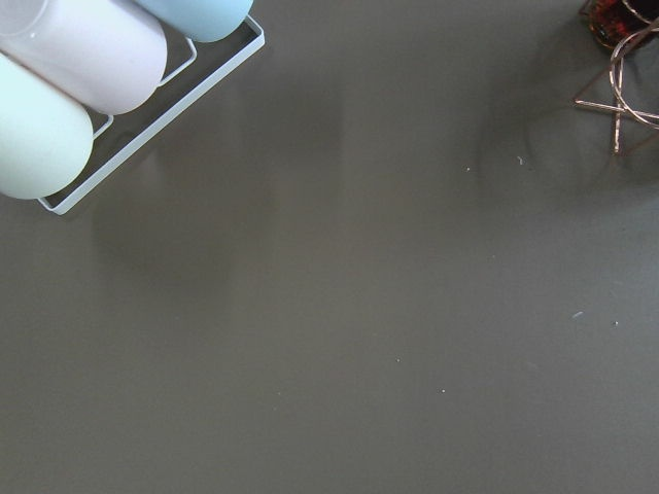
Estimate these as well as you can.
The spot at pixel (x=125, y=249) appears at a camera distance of 384 millimeters.
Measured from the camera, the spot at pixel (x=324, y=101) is 413 millimeters away.
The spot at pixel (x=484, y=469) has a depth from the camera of 367 millimeters.
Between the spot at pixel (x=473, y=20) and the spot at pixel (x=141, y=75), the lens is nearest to the spot at pixel (x=141, y=75).
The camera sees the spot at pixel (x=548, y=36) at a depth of 433 millimeters.
